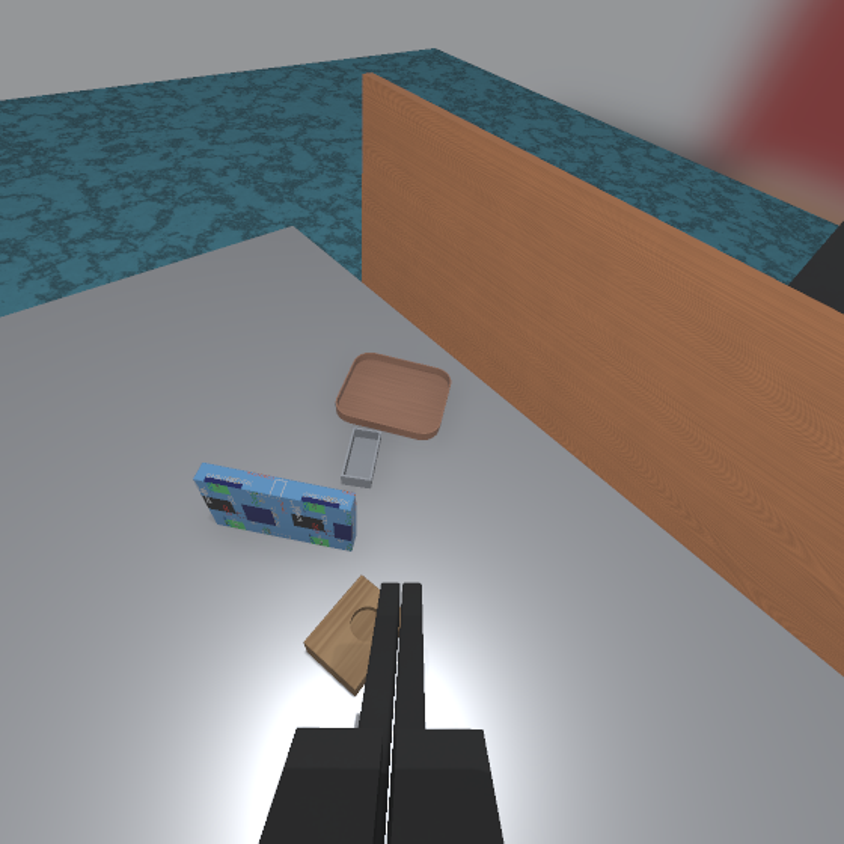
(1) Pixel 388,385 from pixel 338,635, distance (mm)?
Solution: 332 mm
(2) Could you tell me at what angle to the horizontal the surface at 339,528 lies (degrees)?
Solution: 90 deg
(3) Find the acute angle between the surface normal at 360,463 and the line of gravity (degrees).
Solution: 0 deg
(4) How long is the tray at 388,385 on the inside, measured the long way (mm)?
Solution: 134 mm
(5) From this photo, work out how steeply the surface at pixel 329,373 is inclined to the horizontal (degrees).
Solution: 0 deg
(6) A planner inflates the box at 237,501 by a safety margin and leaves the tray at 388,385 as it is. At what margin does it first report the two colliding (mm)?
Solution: 143 mm
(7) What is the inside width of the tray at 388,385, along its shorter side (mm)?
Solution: 116 mm
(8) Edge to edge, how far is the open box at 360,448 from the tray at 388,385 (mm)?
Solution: 14 mm
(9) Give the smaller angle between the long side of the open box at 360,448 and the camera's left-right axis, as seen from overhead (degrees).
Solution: 84 deg
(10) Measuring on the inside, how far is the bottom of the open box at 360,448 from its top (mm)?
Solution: 16 mm
